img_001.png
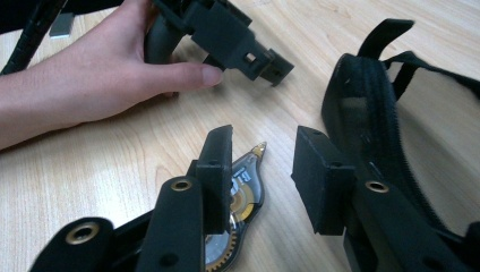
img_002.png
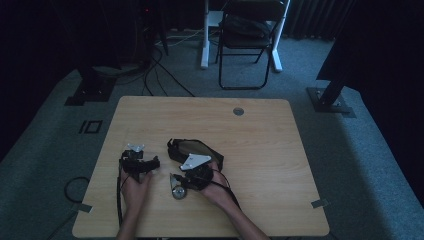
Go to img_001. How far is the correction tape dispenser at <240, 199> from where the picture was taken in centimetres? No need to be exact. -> About 16 cm from the camera.
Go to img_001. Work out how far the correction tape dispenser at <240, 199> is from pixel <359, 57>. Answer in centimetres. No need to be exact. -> Estimated: 12 cm.
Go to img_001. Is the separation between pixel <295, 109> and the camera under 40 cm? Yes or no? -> Yes
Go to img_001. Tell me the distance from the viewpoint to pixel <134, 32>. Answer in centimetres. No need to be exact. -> I'd say 18 cm.
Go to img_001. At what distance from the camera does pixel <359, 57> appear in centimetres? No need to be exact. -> Pixel <359, 57> sits about 16 cm away.
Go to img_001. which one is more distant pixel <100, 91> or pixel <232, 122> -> I think pixel <232, 122>.
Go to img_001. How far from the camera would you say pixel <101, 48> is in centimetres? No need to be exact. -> The camera is 17 cm from pixel <101, 48>.
